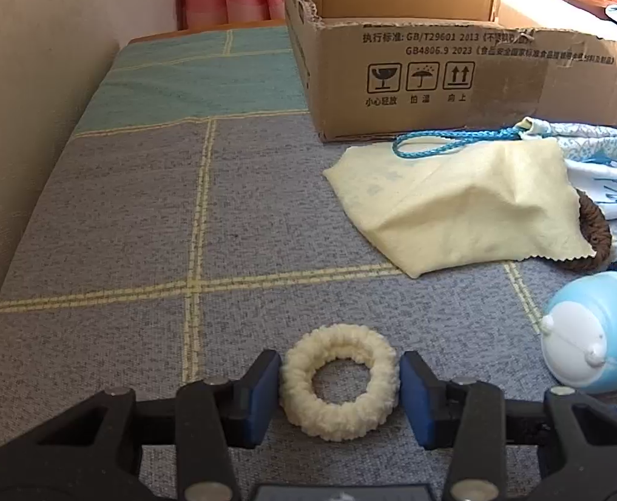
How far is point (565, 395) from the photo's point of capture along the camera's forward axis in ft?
0.273

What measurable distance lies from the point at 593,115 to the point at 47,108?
0.416 metres

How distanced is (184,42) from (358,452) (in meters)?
0.432

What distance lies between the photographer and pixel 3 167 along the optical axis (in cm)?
23.6

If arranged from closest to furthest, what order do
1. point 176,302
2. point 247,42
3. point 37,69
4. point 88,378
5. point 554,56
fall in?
point 88,378 → point 176,302 → point 554,56 → point 37,69 → point 247,42

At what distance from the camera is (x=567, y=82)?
25.8cm

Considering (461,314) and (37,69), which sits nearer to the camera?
(461,314)

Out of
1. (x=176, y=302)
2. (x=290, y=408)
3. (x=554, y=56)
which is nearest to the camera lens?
(x=290, y=408)

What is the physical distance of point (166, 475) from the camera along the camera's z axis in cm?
13.2

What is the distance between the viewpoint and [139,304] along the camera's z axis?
191 millimetres

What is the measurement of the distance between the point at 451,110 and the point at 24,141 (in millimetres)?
288

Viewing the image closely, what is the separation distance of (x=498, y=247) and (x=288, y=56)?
10.87 inches

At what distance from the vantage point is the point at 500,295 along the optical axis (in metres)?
0.188

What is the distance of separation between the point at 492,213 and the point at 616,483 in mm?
157

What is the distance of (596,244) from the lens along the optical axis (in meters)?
0.188

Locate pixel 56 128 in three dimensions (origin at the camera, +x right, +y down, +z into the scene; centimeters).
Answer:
(-20.2, -9.6, 31.0)

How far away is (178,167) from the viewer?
26.2 cm

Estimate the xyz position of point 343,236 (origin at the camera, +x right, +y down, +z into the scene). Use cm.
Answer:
(1.7, -0.7, 21.7)

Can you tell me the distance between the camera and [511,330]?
17.4 centimetres

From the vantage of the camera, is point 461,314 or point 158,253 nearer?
point 461,314

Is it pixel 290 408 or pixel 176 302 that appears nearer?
pixel 290 408

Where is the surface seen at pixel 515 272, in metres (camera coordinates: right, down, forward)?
(0.097, 0.010, 0.197)

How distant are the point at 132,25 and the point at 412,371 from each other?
554 millimetres
